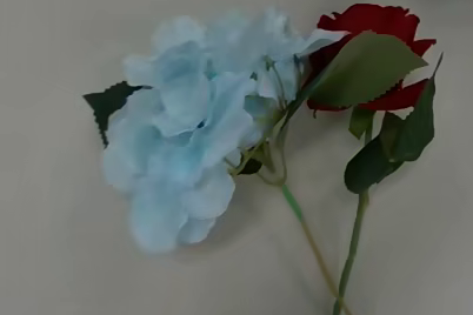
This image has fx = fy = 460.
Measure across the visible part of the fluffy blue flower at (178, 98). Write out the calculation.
Physical span ≈ 9.7 cm
Edge pixels: (125, 62), (250, 146)
Span in the image = √((250 - 125)² + (146 - 62)²) = 151 px
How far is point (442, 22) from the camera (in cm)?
40.0
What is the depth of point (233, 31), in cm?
28.2
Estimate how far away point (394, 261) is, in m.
0.368
